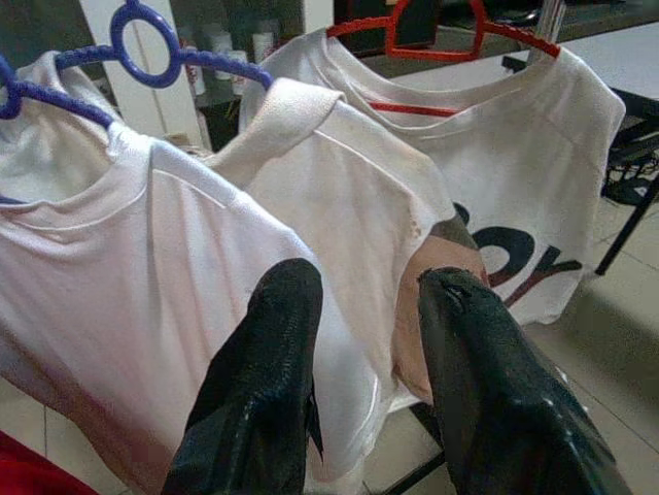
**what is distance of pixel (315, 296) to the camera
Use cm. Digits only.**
8.7

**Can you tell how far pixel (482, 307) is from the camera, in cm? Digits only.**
7.5

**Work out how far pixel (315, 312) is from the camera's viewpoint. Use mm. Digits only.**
85

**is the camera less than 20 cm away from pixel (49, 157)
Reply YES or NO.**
NO.

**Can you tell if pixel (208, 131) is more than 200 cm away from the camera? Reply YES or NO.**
NO.

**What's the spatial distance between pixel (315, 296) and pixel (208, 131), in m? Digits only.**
0.918

